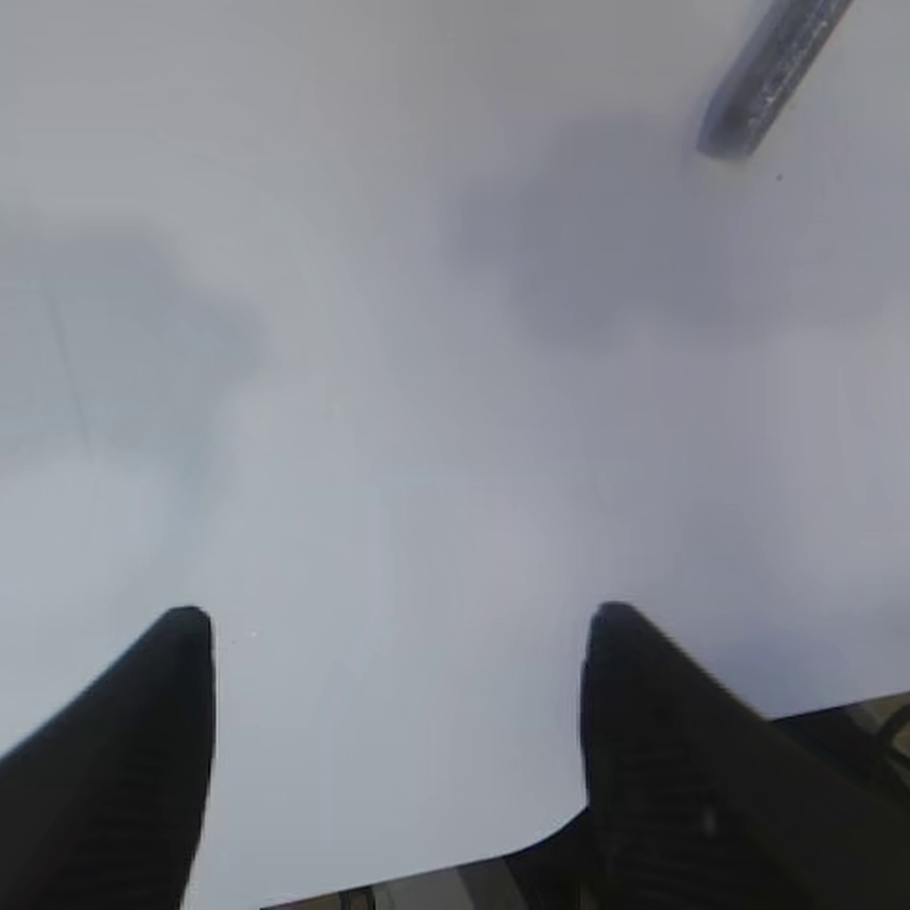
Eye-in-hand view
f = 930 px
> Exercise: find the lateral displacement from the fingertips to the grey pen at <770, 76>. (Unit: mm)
Roughly 110 millimetres to the right for the grey pen at <770, 76>.
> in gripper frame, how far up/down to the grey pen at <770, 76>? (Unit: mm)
The up/down move of the end effector in its own frame that lines it up with the grey pen at <770, 76> is 69 millimetres up.
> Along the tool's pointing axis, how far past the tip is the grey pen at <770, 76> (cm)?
Approximately 19.3 centimetres.
